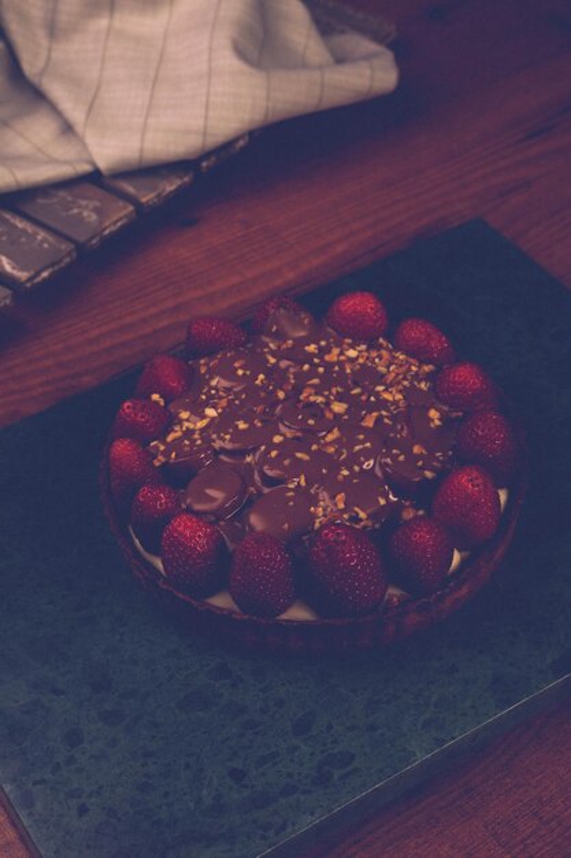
width of the round tart? Answer: 181 mm.
width of the red strawberry at (347, 570)? Answer: 39 mm.
width of the ring of strawberries? Answer: 174 mm.
width of the chocolate glaze topping at (304, 433)? Answer: 137 mm.
What is the distance between the camera and the red strawberry at (347, 570)? Answer: 742 mm.
